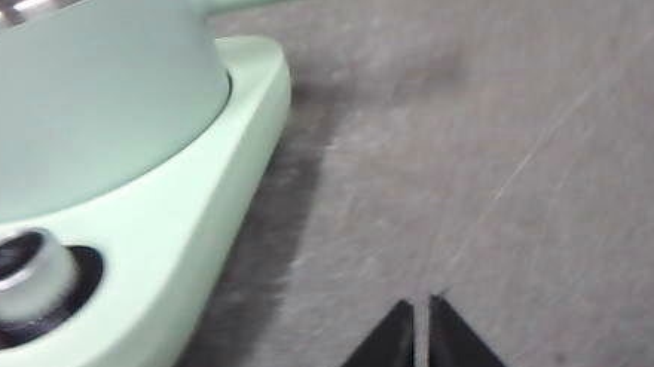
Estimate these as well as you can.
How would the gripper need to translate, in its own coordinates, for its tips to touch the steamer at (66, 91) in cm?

left 14.1; up 0.1; forward 15.7

